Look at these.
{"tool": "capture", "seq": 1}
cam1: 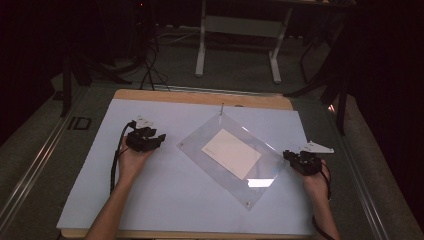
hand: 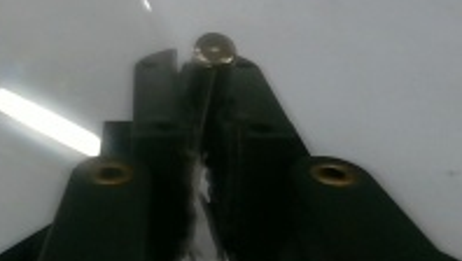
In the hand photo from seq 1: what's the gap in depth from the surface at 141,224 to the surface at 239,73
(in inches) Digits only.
1.3
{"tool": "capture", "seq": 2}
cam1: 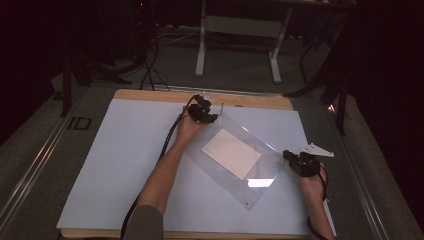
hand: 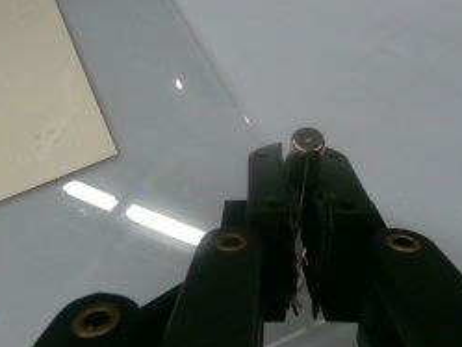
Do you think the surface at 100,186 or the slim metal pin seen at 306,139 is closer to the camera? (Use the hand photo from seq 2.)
slim metal pin seen at 306,139
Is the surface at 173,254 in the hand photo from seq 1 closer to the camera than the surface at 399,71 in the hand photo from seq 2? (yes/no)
yes
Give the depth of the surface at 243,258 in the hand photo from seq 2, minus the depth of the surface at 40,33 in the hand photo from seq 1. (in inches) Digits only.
-3.4
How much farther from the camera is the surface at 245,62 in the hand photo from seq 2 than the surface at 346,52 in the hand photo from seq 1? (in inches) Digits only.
1.1
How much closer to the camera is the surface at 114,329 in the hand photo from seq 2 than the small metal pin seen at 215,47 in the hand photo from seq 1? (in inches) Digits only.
1.3
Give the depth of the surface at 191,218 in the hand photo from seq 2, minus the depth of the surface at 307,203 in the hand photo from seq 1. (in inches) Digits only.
3.0
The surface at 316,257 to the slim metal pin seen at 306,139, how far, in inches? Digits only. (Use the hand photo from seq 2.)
1.0
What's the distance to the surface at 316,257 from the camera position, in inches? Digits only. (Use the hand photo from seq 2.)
3.3
